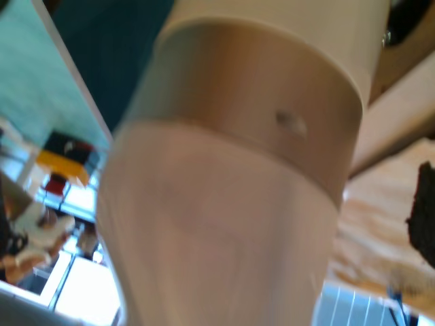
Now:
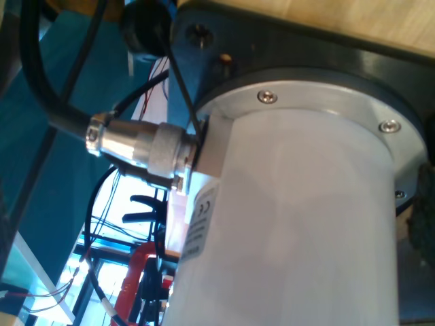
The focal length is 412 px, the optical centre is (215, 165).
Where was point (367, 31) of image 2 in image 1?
out of view
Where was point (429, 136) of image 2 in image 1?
moved
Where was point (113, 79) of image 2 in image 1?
out of view
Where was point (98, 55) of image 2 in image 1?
out of view
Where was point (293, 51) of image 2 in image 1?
out of view
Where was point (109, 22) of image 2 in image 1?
out of view
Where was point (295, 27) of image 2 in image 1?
out of view
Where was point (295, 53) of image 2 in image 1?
out of view
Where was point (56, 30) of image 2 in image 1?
out of view
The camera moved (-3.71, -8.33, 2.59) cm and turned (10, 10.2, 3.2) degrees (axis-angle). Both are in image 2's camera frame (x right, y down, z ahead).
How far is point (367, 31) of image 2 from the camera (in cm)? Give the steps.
Match in image 1: out of view, so can't triangulate
Depth ≈ 15.3 cm
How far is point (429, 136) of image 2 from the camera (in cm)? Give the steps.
Match in image 1: it moved, so can't triangulate
Depth ≈ 18.3 cm
